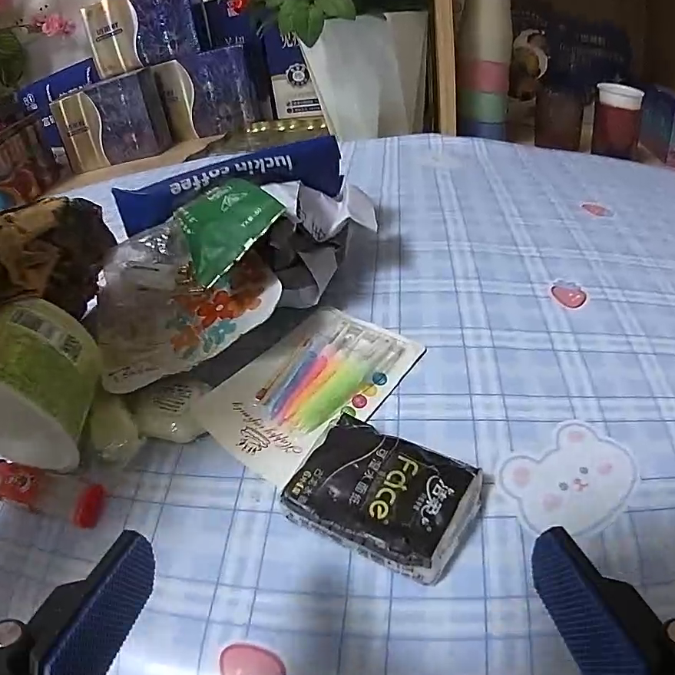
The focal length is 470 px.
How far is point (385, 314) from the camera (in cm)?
27.3
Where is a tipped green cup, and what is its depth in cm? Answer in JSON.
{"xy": [17, 380], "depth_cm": 16.1}
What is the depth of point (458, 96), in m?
0.487
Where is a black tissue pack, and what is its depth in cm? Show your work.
Position in the image: (383, 507)
Endpoints: (308, 457), (463, 532)
Size in pixels = sqrt((463 - 308)**2 + (532 - 457)**2) = 172 px
True size ~ 6.6 cm
Depth = focal length * true size / size in pixels = 470 * 6.6 / 172 = 18.0 cm
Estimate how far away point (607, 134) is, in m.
0.482
